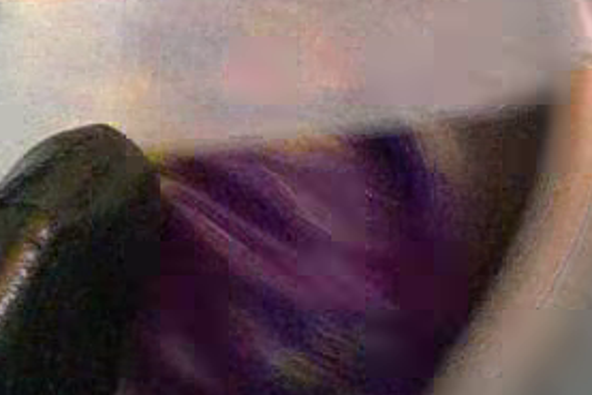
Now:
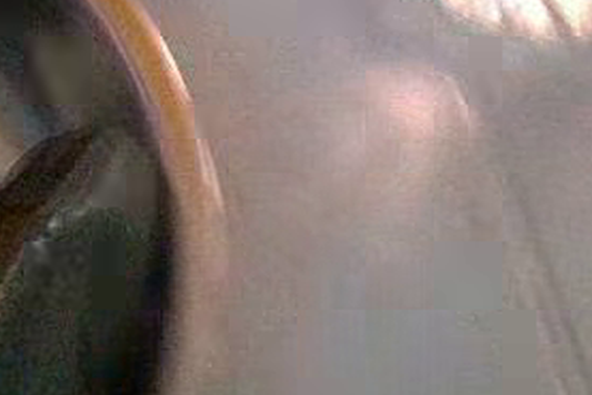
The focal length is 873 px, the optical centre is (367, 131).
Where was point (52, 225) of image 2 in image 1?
on the gripper
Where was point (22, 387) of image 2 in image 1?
on the gripper
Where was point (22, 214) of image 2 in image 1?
on the gripper
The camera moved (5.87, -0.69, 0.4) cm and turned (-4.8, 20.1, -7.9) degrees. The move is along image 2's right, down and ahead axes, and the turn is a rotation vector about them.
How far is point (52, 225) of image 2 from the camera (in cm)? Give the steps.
Match in image 1: it moves with the camera, so can't triangulate
Estimated depth ≈ 7.3 cm
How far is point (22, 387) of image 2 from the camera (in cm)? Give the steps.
Match in image 1: it moves with the camera, so can't triangulate
Estimated depth ≈ 6.7 cm
